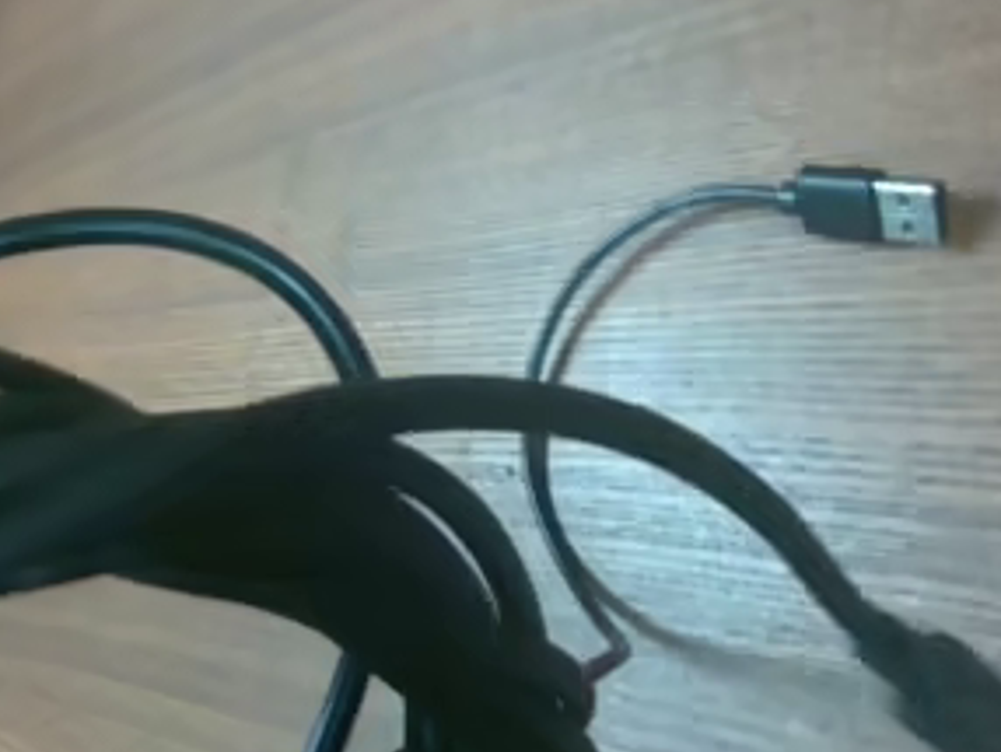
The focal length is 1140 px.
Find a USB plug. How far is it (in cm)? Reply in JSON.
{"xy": [862, 204], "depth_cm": 22.4}
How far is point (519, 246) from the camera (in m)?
0.294
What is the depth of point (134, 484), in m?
0.087
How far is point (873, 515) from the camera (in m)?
0.212
